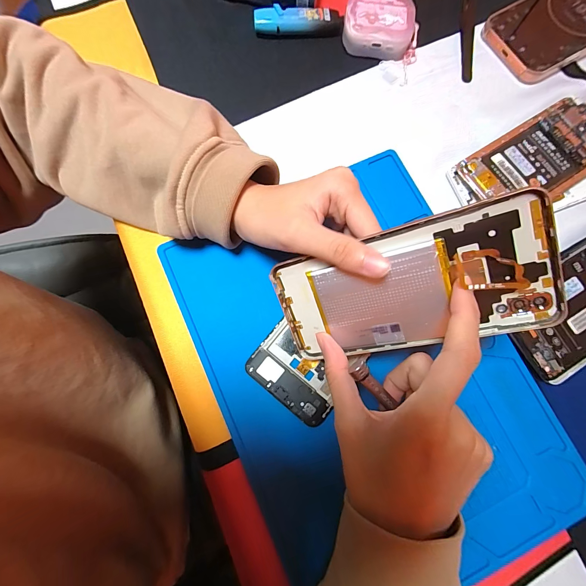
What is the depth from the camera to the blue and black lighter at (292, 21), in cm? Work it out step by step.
Opposite edges: (253, 20), (342, 21)
Real size across the line of sight ≈ 8.9 cm
Size in pixels = √((342 - 253)² + (21 - 20)²) = 89 px
Focal length ≈ 300 px
Distance from the camera = focal length × real size / size in pixels = 300 × 8.9 / 89 = 30.0 cm
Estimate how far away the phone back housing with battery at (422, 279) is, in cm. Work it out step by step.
Opposite edges: (291, 331), (558, 250)
Real size across the line of sight ≈ 16.9 cm
Size in pixels = √((558 - 291)² + (331 - 250)²) = 279 px
Distance from the camera = focal length × real size / size in pixels = 300 × 16.9 / 279 = 18.2 cm
